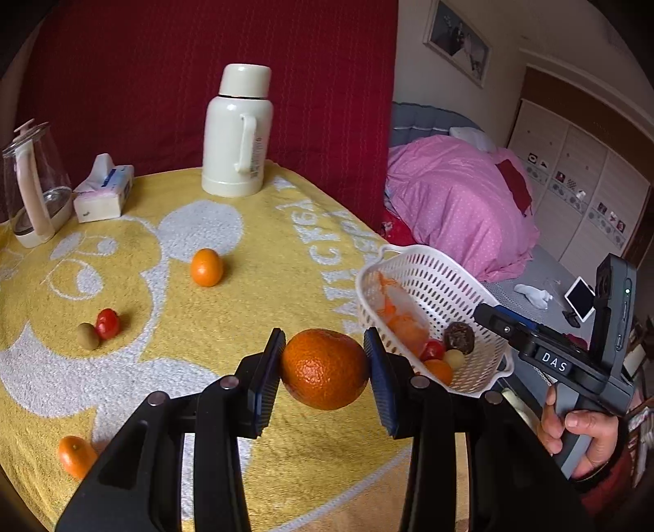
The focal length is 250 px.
Comparing how far point x=181, y=328 and the orange near x=324, y=368 are from the camera, the nearer is the orange near x=324, y=368.
Comparing point x=520, y=272 and point x=236, y=323, the smaller distance from the camera belongs to point x=236, y=323.
The distance between the lens and the counter near x=229, y=310 is 9.8 in.
